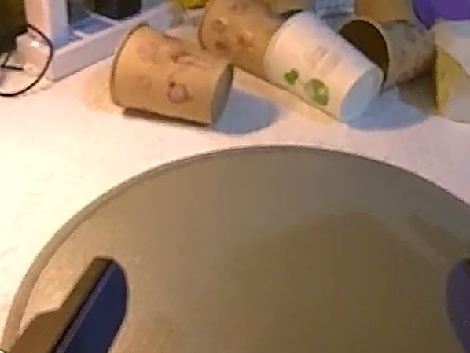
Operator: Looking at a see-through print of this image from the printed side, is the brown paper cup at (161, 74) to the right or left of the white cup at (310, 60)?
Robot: left
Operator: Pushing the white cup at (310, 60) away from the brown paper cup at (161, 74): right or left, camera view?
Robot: right
